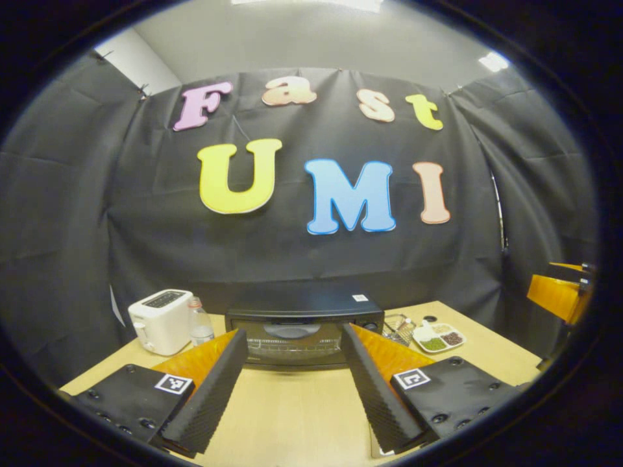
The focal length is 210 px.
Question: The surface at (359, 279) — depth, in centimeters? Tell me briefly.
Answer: The camera sees the surface at (359, 279) at a depth of 81.7 cm.

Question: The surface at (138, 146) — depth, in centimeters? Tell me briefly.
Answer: The camera sees the surface at (138, 146) at a depth of 68.2 cm.

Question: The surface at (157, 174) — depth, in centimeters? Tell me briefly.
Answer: The camera sees the surface at (157, 174) at a depth of 70.6 cm.

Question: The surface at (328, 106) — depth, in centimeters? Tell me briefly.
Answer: The camera sees the surface at (328, 106) at a depth of 81.8 cm.

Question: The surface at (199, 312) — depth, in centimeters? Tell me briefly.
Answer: The camera sees the surface at (199, 312) at a depth of 41.1 cm.

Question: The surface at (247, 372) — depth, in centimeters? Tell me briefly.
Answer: The camera sees the surface at (247, 372) at a depth of 38.1 cm.

